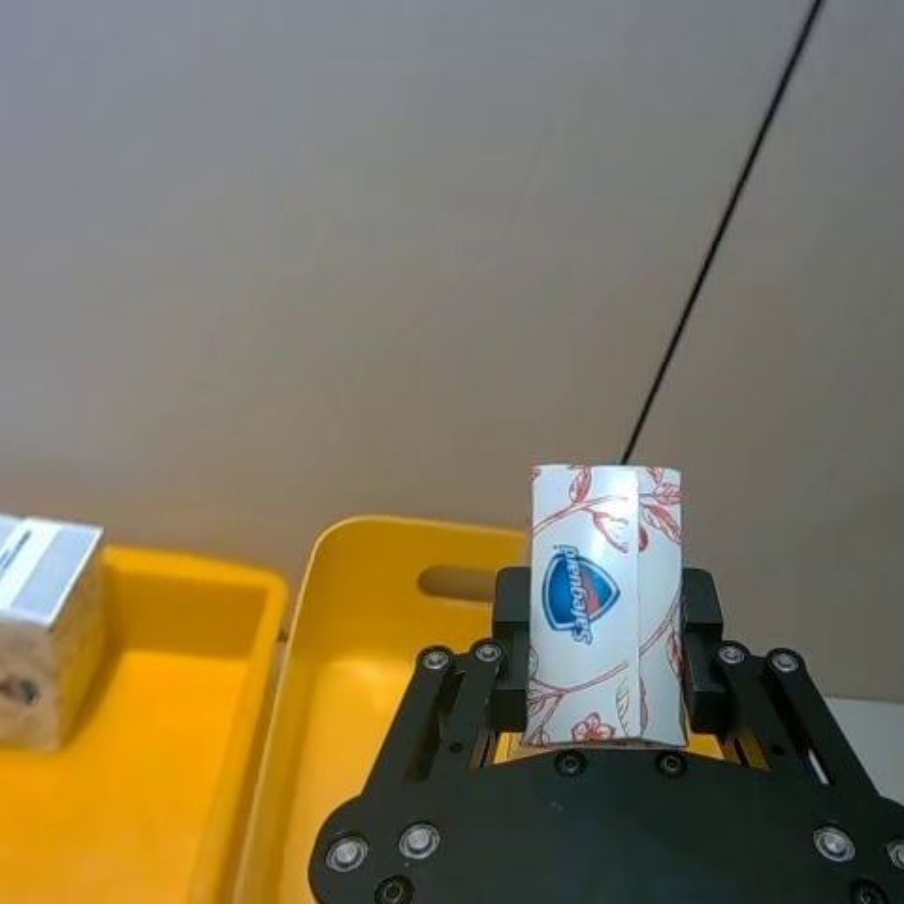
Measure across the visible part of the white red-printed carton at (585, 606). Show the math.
Real size ≈ 3.2 cm
Opposite edges: (530, 606), (680, 606)
Size in the image = 680 - 530 = 150 px
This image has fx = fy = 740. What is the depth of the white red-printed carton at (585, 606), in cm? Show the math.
Depth = focal length × real size / size in the image = 740 × 3.2 / 150 = 15.8 cm
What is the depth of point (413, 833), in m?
0.113
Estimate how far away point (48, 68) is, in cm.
27.2
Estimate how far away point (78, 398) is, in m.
0.355
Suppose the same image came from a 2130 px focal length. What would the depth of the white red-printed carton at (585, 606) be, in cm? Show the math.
Depth = focal length × real size / size in the image = 2130 × 3.2 / 150 = 45.4 cm
